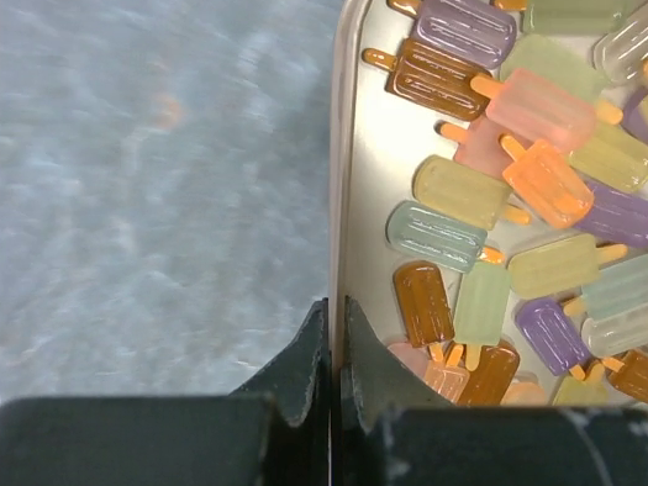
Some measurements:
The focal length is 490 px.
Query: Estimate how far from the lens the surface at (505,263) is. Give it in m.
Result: Estimated at 0.165 metres.
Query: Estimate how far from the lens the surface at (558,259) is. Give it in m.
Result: Estimated at 0.163 metres.
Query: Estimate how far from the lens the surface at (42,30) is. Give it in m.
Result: Estimated at 0.274 metres.
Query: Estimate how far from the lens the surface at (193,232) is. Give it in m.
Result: Estimated at 0.263 metres.
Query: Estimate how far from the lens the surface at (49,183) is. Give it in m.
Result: Estimated at 0.295 metres.
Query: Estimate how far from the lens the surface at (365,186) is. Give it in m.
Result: Estimated at 0.161 metres.
